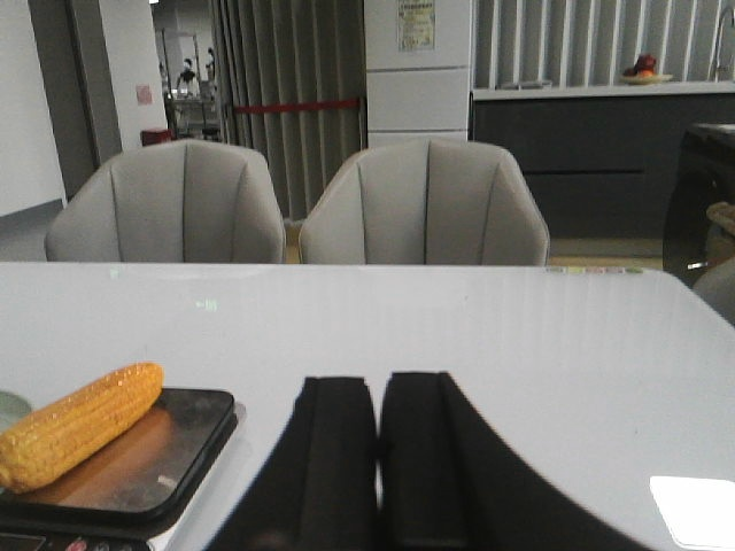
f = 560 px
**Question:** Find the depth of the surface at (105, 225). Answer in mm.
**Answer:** 1197 mm

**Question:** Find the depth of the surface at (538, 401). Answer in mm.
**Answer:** 519 mm

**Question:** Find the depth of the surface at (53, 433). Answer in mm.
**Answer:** 369 mm

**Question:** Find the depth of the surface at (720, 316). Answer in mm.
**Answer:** 723 mm

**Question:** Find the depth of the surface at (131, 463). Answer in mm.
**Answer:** 390 mm

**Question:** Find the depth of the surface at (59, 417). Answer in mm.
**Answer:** 378 mm

